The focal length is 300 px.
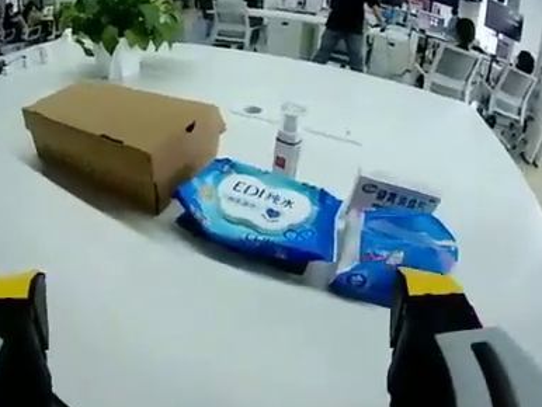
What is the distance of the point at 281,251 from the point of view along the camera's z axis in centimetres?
29.5

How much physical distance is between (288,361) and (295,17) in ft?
11.037

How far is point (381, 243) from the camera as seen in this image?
0.284 meters

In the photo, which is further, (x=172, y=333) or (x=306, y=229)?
(x=306, y=229)

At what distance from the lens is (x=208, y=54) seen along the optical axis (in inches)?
39.80

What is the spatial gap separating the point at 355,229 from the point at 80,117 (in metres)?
0.378

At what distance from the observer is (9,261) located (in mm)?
237

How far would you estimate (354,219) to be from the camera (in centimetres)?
31.9

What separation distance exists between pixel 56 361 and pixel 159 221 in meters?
0.206

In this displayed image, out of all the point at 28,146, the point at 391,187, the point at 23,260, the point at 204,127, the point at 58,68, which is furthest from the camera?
the point at 58,68

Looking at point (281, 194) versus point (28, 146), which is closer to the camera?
point (281, 194)

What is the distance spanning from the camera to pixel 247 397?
0.203 meters

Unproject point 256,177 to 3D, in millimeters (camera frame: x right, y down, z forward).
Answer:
(-18, -32, 367)

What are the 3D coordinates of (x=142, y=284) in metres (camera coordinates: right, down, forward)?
(-0.123, 0.085, 0.269)

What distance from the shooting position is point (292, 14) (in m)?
3.045

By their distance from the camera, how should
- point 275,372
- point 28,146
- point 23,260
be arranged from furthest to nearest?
point 28,146 → point 23,260 → point 275,372

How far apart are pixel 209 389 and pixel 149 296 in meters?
0.109

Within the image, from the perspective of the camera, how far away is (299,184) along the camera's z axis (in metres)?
0.362

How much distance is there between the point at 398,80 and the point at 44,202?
318.6 cm

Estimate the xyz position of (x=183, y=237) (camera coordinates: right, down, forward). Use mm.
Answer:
(-98, 41, 326)

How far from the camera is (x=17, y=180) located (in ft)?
1.107

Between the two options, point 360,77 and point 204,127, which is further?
point 360,77

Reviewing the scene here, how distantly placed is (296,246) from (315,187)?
0.314ft
